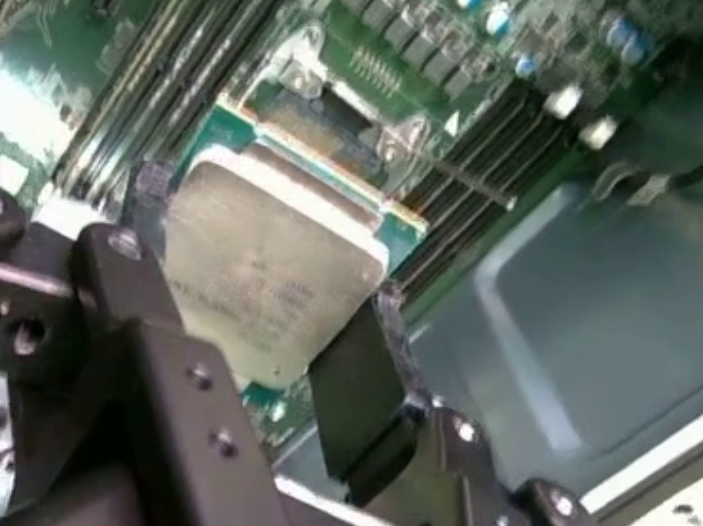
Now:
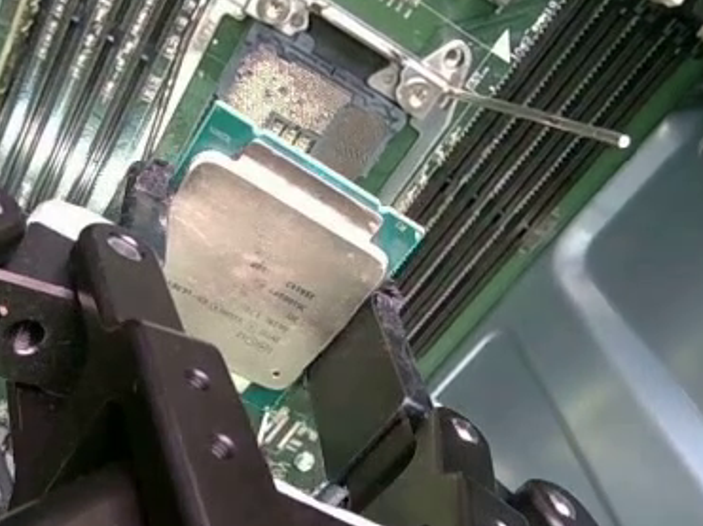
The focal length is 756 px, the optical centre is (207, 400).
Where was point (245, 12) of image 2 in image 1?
[277, 80]
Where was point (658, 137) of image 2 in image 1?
[551, 199]
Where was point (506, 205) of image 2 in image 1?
[443, 235]
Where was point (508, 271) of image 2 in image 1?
[441, 283]
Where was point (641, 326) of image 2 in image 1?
[522, 327]
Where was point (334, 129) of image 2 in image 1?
hidden
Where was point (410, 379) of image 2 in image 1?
on the gripper
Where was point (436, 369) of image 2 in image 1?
hidden
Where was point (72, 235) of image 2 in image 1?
on the gripper
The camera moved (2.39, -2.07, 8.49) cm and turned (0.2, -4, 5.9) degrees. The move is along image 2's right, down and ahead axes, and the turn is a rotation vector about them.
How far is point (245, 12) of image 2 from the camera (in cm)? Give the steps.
Match in image 1: (277, 80)
Lens distortion: small
Corrected for the turn = (277, 80) rotated by (-0.2, 4, -5.9) degrees = (297, 72)
Disparity in y = 72 − 12 = 60 px
Pixels from centre = 72 − 400 = -328 px
Depth = (focal length × move down − pixels from centre × move ahead) / disparity = (756 × (-2.07) − (-328) × 8.49) / 60 = (-1564.92 − (-2784.72)) / 60 = 1219.8 / 60 = 20.3 cm
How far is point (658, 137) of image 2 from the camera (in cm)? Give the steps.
Match in image 1: (551, 199)
Lens distortion: too large to triangulate
Estimated depth ≈ 21.6 cm
